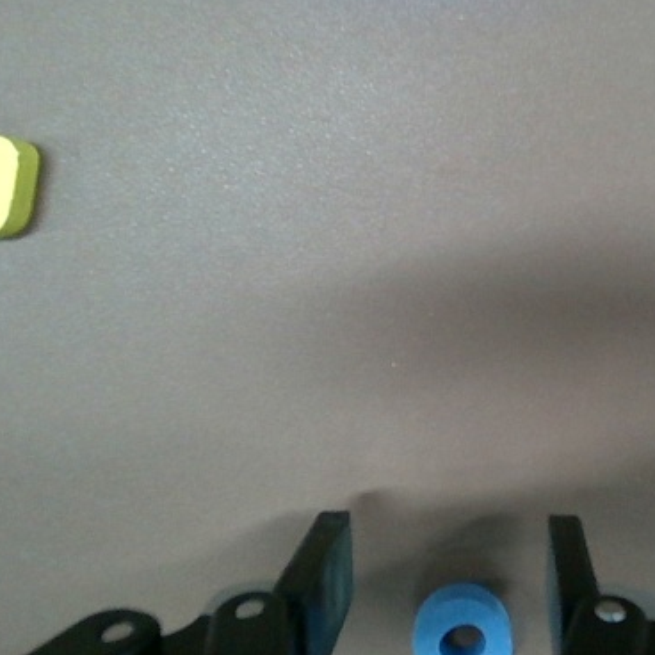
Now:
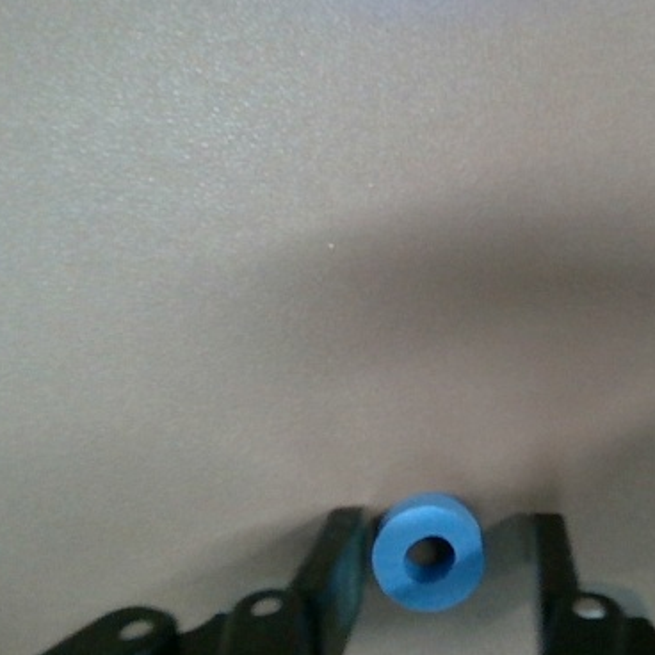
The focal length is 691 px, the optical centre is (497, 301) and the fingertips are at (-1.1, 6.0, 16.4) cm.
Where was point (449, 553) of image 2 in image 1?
[480, 639]
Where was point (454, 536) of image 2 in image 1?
[486, 625]
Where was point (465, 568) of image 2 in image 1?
[494, 654]
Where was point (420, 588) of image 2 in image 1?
out of view
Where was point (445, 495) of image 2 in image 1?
[478, 583]
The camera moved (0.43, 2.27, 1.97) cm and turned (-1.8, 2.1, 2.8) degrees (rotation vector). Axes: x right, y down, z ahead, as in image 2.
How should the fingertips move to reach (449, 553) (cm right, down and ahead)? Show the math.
Same point in image 1: (480, 639)
Lens distortion: small
Without the rotation = (480, 639) rotated by (1.8, -2.1, -2.8) degrees = (471, 614)
Disparity in y = 614 − 553 = 61 px
Pixels from centre = 614 − 301 = 313 px
Depth = (focal length × move down − pixels from centre × move ahead) / disparity = (691 × 2.27 − 313 × 1.97) / 61 = (1568.57 − 616.61) / 61 = 951.96 / 61 = 15.6 cm
Right of the camera = (x − centre x) × depth / focal length = (449 − 497) × 15.6 / 691 = -1.1 cm
Down from the camera = (y − centre y) × depth / focal length = (553 − 301) × 15.6 / 691 = 5.7 cm
From the fingertips = (right, down, depth) − fingertips = (-1.1, 5.7, 15.6) − (-1.1, 6.0, 16.4) = (0.0, -0.3, -0.8) cm
Between the fingers? yes
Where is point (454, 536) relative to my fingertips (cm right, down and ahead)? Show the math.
Same point in image 1: (486, 625)
Lens distortion: small
Without the rotation = (486, 625) rotated by (1.8, -2.1, -2.8) degrees = (476, 600)
Disparity in y = 600 − 536 = 64 px
Pixels from centre = 600 − 301 = 299 px
Depth = (focal length × move down − pixels from centre × move ahead) / disparity = (691 × 2.27 − 299 × 1.97) / 64 = (1568.57 − 589.03) / 64 = 979.54 / 64 = 15.3 cm
Right of the camera = (x − centre x) × depth / focal length = (454 − 497) × 15.3 / 691 = -1.0 cm
Down from the camera = (y − centre y) × depth / focal length = (536 − 301) × 15.3 / 691 = 5.2 cm
From the fingertips = (right, down, depth) − fingertips = (-1.0, 5.2, 15.3) − (-1.1, 6.0, 16.4) = (0.1, -0.8, -1.1) cm
Between the fingers? yes
